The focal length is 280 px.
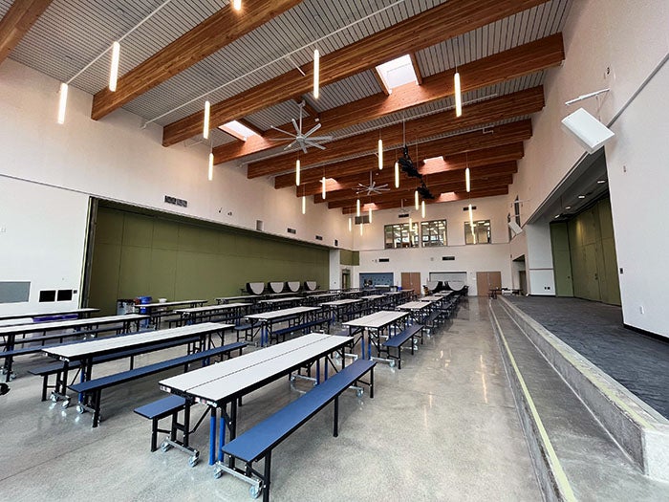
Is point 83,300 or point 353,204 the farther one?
point 353,204

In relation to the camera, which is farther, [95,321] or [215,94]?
[215,94]

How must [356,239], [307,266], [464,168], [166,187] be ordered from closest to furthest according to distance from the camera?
[166,187] → [464,168] → [307,266] → [356,239]

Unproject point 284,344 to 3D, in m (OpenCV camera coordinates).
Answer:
(-0.54, 1.01, 3.08)

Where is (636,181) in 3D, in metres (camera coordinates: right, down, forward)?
(3.58, -0.83, 3.36)

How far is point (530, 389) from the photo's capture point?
2520mm

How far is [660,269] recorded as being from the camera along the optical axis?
3.04 meters

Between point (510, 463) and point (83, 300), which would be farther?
point (83, 300)

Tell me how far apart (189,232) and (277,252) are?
4.66 meters

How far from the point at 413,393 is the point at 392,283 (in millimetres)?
16176

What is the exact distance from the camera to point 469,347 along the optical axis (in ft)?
16.7

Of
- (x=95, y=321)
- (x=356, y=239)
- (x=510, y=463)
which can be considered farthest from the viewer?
(x=356, y=239)

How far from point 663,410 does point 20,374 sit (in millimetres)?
6423

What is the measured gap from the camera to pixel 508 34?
17.0ft

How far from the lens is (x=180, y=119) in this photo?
26.0 ft

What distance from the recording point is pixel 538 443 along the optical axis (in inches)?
71.4

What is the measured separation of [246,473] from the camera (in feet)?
5.77

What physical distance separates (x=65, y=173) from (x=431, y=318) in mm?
9295

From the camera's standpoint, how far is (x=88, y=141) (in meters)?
6.65

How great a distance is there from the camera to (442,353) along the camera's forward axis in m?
4.76

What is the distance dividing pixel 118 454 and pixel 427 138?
8.91 meters

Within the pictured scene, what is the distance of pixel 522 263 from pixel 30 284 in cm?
1807

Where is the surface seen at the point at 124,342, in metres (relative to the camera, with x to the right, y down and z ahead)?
(-2.22, 0.97, 3.01)
